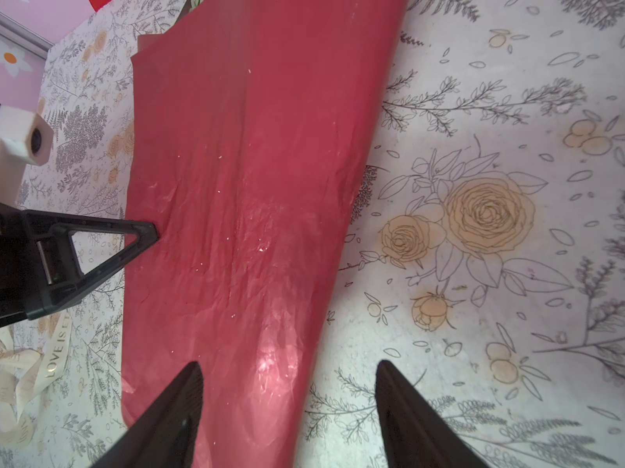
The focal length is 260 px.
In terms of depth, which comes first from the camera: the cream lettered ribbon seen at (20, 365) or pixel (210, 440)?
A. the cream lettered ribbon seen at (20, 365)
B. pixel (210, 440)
B
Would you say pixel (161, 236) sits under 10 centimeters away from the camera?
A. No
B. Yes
A
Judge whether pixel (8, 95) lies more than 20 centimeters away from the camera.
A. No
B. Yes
B
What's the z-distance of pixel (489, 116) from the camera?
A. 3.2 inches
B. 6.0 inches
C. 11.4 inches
B
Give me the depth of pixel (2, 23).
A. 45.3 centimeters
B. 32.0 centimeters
A
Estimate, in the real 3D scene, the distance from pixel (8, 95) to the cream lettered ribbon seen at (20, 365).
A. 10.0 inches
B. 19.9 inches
B
